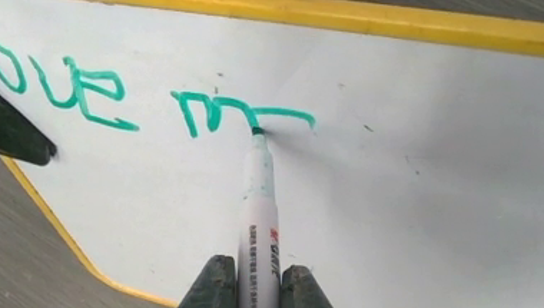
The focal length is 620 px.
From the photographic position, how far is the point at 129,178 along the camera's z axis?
9.41 inches

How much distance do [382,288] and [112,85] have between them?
0.122 meters

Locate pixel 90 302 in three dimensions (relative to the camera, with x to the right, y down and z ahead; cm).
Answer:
(-11.4, 9.4, 38.3)

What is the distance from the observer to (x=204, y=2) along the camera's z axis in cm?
15.3

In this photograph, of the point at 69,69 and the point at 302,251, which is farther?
the point at 302,251

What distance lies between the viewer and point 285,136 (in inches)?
7.23

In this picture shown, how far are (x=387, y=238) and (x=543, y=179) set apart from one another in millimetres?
62

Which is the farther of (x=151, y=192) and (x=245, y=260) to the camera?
(x=151, y=192)

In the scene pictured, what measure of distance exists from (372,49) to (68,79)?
10.7 cm

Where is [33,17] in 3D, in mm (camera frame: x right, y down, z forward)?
(-69, -39, 184)

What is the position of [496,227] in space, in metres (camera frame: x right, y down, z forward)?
(0.066, 0.022, 0.180)

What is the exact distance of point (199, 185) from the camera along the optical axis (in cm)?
22.4

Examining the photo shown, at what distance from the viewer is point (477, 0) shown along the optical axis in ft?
1.008

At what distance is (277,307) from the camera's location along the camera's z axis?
0.398 feet

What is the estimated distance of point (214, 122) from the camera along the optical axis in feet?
0.625

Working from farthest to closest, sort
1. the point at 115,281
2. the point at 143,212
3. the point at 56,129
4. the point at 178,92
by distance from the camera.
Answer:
1. the point at 115,281
2. the point at 143,212
3. the point at 56,129
4. the point at 178,92

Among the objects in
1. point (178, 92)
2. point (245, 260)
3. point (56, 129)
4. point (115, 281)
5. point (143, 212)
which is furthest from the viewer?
point (115, 281)

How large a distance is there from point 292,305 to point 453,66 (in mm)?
66

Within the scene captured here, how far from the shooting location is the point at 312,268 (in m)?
0.237

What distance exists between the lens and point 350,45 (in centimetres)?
14.6

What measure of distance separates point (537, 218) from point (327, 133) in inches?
2.47

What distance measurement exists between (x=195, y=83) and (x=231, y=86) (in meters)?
0.012
